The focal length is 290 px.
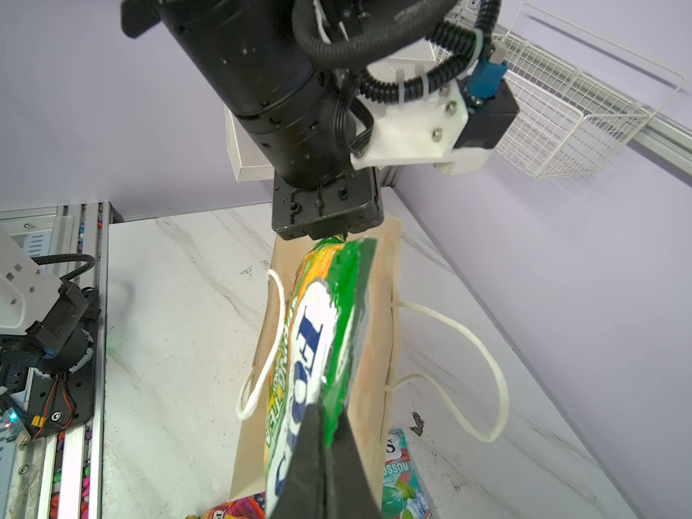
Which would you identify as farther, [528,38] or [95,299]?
[528,38]

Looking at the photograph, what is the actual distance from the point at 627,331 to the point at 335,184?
1.826ft

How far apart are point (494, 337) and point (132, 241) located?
0.756m

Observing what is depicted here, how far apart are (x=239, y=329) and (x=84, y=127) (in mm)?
435

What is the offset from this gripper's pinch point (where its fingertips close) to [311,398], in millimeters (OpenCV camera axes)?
(-1, -10, -11)

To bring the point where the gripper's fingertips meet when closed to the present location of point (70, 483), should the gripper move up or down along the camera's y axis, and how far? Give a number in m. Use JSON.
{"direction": "down", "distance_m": 0.208}

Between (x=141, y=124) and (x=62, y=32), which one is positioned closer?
(x=62, y=32)

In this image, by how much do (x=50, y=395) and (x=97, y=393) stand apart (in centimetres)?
5.2

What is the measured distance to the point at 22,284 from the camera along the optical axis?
0.259m

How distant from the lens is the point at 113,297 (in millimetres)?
470

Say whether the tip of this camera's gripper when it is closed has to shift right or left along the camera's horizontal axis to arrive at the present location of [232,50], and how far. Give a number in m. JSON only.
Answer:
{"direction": "left", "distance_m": 0.035}

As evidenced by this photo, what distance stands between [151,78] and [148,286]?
0.341 m

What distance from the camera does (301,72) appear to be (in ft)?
0.415

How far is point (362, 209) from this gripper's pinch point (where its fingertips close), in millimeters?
104

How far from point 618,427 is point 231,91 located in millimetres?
716

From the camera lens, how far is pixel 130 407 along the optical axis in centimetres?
39.1

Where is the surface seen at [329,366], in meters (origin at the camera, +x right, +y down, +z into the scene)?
(-0.005, 0.028, 0.084)

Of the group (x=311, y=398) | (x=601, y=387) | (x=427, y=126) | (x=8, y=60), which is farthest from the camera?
(x=601, y=387)

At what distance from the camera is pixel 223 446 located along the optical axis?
0.397 m

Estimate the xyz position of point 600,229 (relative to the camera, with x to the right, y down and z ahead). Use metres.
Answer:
(0.398, -0.045, 0.495)

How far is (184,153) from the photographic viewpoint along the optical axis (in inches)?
22.84

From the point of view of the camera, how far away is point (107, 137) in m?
0.498

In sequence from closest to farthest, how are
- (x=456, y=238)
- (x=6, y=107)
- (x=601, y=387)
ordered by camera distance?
(x=6, y=107) < (x=601, y=387) < (x=456, y=238)

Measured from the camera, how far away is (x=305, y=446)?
72 mm

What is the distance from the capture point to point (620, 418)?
0.521 metres

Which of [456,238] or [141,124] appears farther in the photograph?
[456,238]

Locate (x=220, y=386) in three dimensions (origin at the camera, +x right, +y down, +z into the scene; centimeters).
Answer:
(-19.6, 18.2, 43.9)
